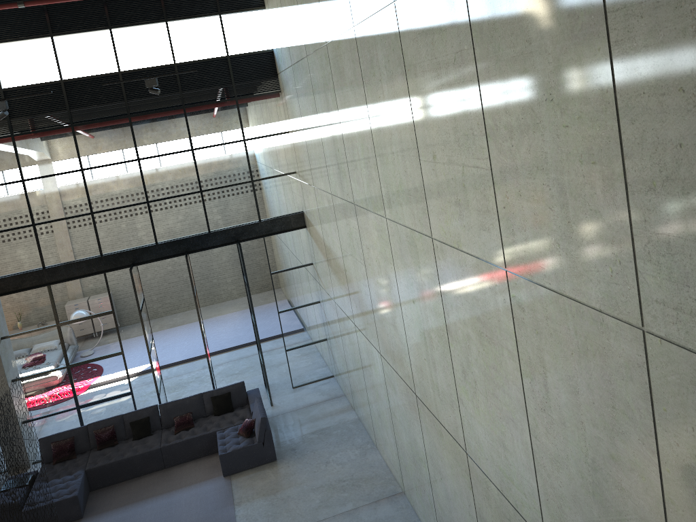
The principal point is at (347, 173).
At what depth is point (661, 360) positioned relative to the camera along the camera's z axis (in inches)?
120

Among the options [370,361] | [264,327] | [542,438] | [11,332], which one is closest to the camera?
[542,438]

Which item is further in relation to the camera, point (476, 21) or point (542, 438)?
point (542, 438)

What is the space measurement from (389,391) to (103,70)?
8151 millimetres

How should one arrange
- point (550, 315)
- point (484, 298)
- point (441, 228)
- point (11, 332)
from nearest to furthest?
1. point (550, 315)
2. point (484, 298)
3. point (441, 228)
4. point (11, 332)

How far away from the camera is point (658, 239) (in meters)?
2.90

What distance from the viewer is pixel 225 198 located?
12585 mm

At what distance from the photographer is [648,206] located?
2.93 metres

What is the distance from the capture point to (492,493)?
18.5 ft

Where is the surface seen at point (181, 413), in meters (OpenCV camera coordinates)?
(-3.25, 4.68, 11.63)

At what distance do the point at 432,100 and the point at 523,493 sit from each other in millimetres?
3393

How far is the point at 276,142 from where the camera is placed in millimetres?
12788

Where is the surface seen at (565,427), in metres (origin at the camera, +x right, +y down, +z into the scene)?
(1.50, 1.75, 4.11)

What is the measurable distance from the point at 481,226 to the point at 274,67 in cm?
876

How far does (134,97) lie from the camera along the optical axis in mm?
11993

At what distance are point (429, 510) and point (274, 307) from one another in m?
11.4

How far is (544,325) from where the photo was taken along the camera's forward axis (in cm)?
411

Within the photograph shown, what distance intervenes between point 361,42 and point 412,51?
1.47 metres

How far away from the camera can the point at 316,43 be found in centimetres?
883

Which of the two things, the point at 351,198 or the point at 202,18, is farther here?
the point at 202,18

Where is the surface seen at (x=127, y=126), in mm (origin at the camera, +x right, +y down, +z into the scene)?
(-4431, -960, 11983)

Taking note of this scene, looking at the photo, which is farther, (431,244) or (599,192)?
(431,244)

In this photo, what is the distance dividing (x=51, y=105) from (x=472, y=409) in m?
9.79
